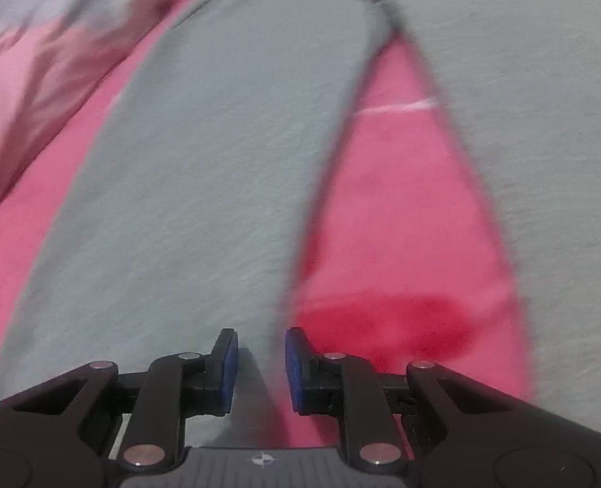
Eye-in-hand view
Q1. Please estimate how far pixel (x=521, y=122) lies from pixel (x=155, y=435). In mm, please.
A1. 240 mm

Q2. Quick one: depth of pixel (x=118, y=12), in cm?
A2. 41.6 cm

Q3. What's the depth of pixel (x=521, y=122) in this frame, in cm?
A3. 21.0 cm

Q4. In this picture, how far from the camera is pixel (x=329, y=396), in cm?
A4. 9.2 cm

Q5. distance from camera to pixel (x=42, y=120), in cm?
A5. 35.7 cm

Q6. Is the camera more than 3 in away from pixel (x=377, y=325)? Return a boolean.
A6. true

